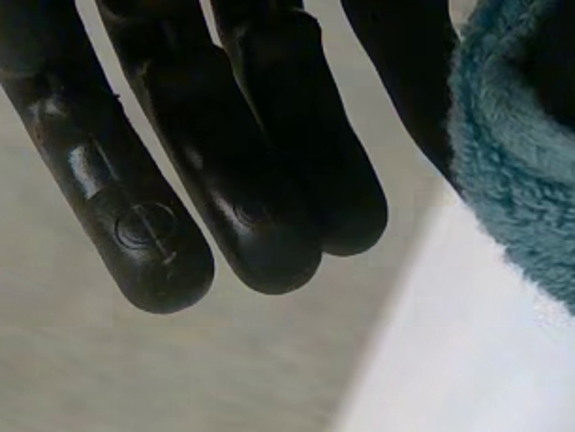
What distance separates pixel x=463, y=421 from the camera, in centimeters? 40.4 cm
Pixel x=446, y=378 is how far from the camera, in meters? 0.454 m
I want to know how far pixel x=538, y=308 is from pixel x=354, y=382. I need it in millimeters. 274 mm
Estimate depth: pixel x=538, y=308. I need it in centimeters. 38.3 cm
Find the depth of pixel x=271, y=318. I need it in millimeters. 623 mm
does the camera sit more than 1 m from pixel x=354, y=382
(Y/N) N
